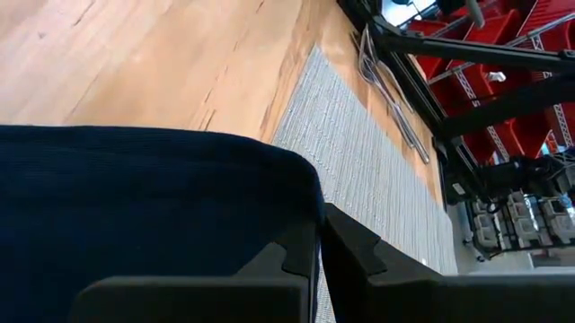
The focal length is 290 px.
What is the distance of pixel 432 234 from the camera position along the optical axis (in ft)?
1.35

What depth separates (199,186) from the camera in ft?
0.46

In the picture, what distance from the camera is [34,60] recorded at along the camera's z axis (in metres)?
0.12

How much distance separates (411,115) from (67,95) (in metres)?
0.47

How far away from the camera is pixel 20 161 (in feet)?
0.35

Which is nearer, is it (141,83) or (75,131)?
(75,131)

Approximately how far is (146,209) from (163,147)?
0.03 meters

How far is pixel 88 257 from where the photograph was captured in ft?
0.37

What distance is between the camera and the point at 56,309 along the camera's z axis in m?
0.10

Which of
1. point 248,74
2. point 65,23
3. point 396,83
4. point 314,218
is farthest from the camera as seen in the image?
point 396,83

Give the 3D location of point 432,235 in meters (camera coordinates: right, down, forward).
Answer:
(0.203, 0.101, 0.411)

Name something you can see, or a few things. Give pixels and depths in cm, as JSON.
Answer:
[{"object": "napkin", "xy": [304, 211], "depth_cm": 9.6}]

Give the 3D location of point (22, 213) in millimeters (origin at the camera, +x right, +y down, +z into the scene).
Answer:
(-97, 17, 104)

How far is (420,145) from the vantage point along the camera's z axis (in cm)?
45.6

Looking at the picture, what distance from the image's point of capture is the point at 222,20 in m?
0.21

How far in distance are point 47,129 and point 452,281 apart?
0.472 ft

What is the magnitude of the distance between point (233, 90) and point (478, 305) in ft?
0.63

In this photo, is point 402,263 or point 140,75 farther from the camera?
point 140,75
